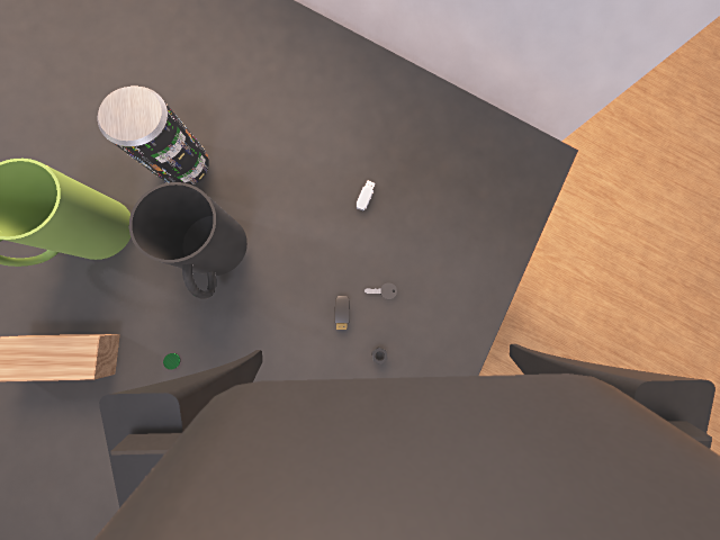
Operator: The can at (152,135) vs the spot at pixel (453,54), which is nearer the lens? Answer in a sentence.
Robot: Of the spot at pixel (453,54) and the can at (152,135), the one nearer the lens is the can at (152,135).
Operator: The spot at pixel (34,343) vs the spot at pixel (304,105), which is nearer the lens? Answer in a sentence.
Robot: Of the spot at pixel (304,105) and the spot at pixel (34,343), the one nearer the lens is the spot at pixel (34,343).
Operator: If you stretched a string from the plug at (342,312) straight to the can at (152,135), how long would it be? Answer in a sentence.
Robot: distance from the plug at (342,312) to the can at (152,135) is roughly 0.299 m
